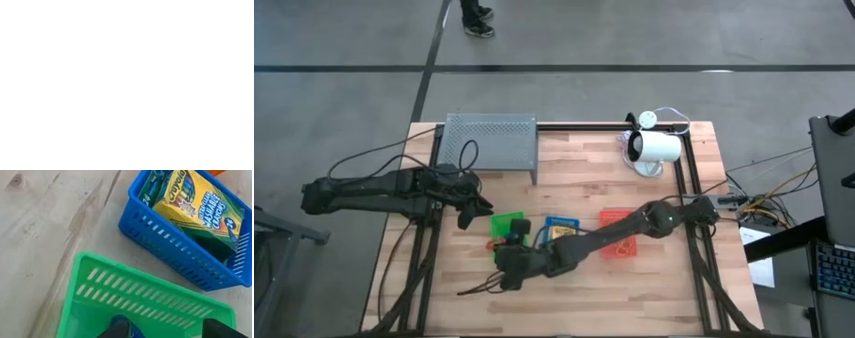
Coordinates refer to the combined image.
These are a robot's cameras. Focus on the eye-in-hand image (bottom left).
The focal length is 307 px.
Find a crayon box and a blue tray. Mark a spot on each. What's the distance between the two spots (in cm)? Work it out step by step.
Crayon box: pixel (200, 198), depth ~ 31.7 cm
Blue tray: pixel (191, 268), depth ~ 31.2 cm
Difference in the image plane ~ 7.3 cm
Depth difference = 31.7 - 31.2 = 0.5 cm
Distance = sqrt(difference in the image plane**2 + depth difference**2) = sqrt(7.3**2 + 0.5**2) = 7.3 cm
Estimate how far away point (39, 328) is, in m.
0.233
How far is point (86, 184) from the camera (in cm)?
31.4
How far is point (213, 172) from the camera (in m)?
0.427
